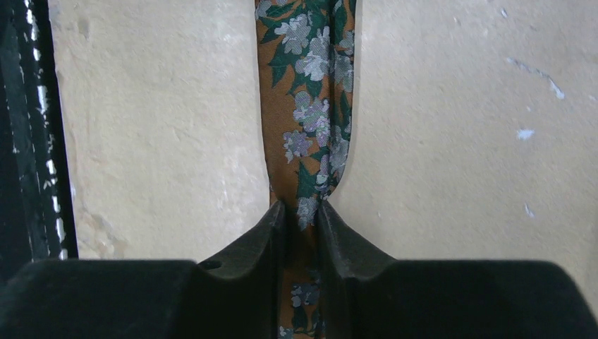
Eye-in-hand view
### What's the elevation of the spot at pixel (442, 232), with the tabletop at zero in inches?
0.0 inches

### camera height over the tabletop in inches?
5.8 inches

